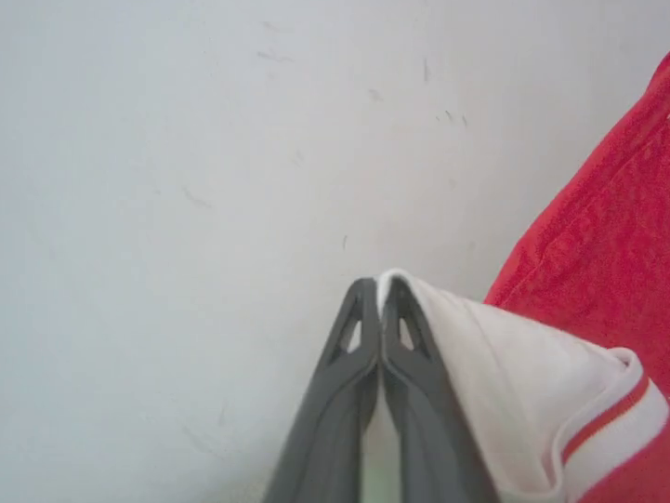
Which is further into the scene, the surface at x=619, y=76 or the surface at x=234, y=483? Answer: the surface at x=619, y=76
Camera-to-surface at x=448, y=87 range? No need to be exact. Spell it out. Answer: forty-five centimetres
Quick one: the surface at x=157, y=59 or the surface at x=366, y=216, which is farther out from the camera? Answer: the surface at x=366, y=216
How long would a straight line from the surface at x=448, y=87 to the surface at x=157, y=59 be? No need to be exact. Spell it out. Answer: twenty-seven centimetres
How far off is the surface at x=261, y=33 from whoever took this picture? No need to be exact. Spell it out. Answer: thirty-nine centimetres
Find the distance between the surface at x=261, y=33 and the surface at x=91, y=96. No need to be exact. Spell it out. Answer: fourteen centimetres
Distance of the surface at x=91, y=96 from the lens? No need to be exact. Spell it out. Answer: thirty-eight centimetres
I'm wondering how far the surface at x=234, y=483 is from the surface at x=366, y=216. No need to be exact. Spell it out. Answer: twenty-eight centimetres
